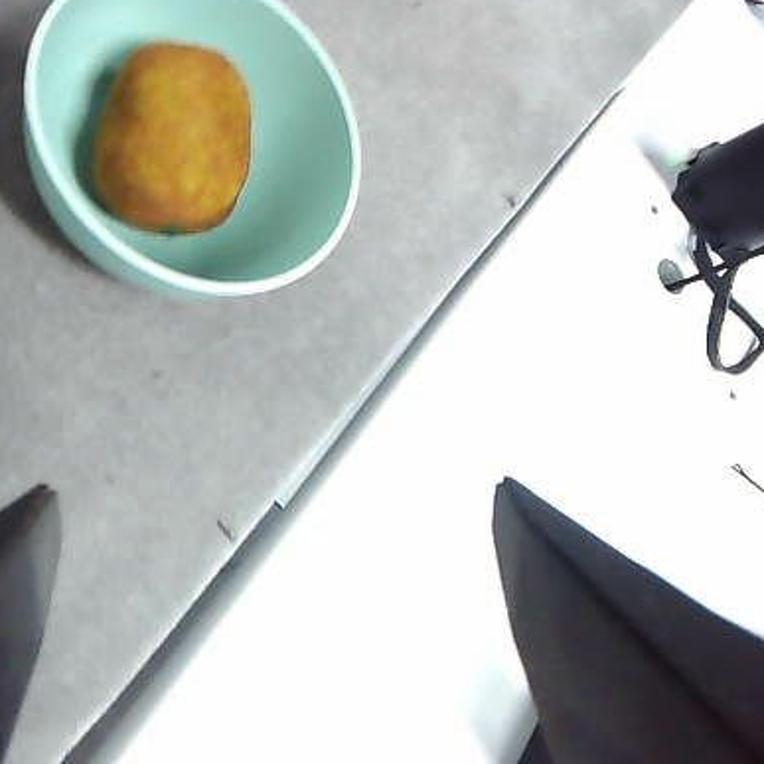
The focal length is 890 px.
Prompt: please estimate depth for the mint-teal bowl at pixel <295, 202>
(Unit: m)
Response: Its depth is about 0.335 m.

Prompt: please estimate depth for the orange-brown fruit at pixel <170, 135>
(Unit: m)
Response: Its depth is about 0.303 m.

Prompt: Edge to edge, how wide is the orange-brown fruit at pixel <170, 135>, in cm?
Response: Maybe 5.5 cm.

